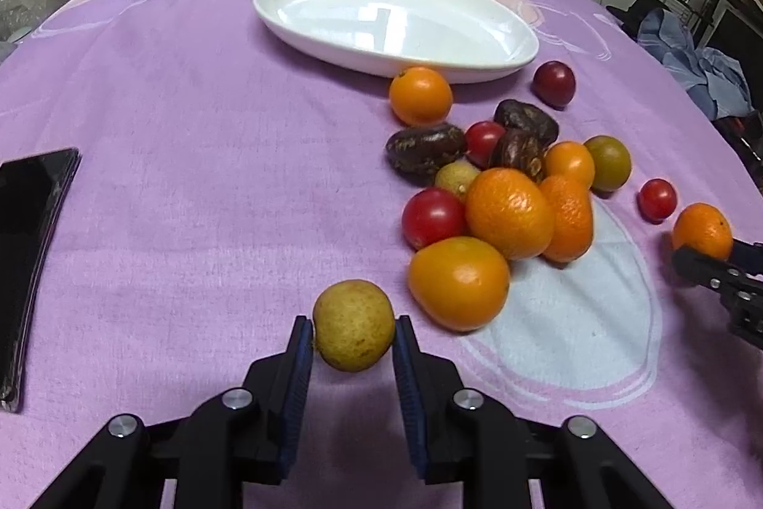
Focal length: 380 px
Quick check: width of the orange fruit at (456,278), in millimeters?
around 39 mm
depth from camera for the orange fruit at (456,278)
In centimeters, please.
around 13.5 cm
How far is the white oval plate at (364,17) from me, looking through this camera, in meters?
around 0.318 m
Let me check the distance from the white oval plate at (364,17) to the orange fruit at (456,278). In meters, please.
around 0.290 m
